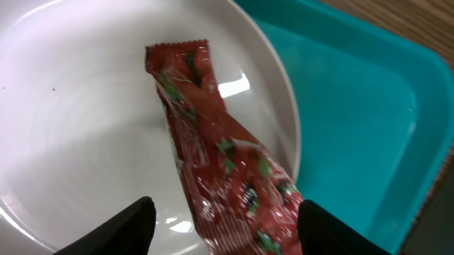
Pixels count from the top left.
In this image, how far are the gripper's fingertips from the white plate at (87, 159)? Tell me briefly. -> The white plate at (87, 159) sits 8.9 centimetres from the gripper's fingertips.
